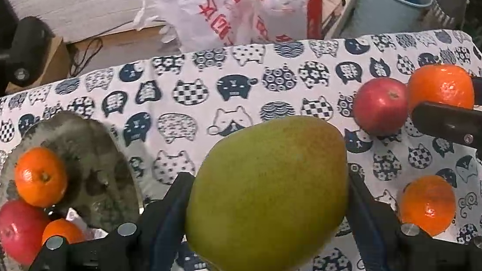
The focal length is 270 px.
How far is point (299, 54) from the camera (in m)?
0.334
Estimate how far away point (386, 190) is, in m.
0.273
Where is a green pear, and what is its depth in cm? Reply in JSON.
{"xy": [267, 200], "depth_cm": 8.0}
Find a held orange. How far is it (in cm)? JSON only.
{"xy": [441, 86], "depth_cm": 12.5}
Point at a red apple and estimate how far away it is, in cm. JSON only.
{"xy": [381, 106], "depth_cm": 27.0}
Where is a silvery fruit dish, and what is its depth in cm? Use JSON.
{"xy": [94, 161], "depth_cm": 24.7}
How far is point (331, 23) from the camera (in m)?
0.812
